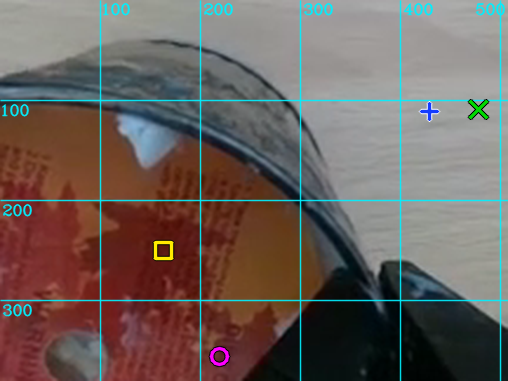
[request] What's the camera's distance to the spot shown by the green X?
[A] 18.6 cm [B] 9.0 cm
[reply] A
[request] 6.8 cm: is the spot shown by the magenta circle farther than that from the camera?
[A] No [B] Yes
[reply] B
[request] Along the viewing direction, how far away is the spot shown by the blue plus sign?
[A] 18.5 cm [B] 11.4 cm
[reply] A
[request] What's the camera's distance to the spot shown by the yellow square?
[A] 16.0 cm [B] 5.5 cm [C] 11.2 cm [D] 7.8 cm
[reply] C
